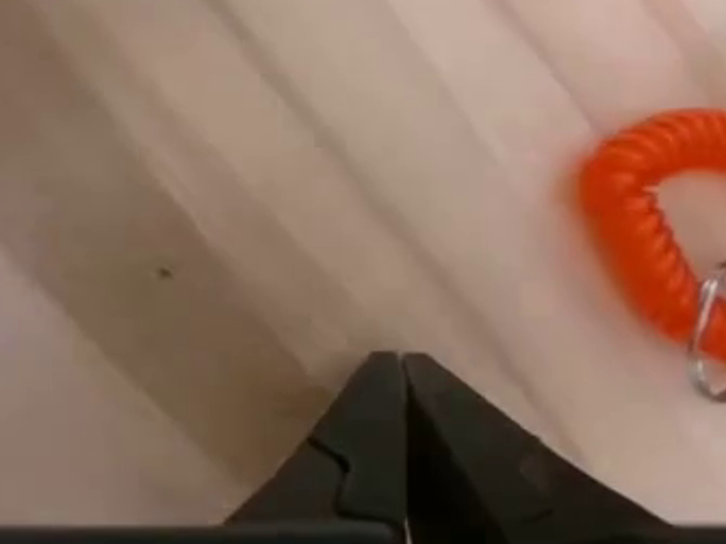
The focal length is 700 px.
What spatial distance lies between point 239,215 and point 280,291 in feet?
0.044

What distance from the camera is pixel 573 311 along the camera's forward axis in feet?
0.394

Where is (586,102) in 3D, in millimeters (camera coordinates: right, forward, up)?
(38, 121, 29)

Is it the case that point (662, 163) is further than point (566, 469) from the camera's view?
Yes

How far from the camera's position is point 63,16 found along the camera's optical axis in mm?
101

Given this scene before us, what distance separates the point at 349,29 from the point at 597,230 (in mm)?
53

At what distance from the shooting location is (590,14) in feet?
0.397

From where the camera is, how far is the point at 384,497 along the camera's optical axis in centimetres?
6.5

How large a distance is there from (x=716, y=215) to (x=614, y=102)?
0.091ft

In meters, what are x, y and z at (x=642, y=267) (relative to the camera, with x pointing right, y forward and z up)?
(0.046, 0.118, 0.001)

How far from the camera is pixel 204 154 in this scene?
0.348ft

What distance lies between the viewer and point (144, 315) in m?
0.104

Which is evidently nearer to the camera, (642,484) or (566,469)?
(566,469)

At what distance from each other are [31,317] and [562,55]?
9.5 centimetres

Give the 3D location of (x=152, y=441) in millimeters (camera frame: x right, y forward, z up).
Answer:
(-31, 104, -25)

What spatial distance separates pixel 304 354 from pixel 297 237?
0.72 inches

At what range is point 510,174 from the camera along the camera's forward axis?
0.386 ft

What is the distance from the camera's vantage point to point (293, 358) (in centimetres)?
10.9

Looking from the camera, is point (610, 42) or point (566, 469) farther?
point (610, 42)

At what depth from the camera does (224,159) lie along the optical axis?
0.351 ft
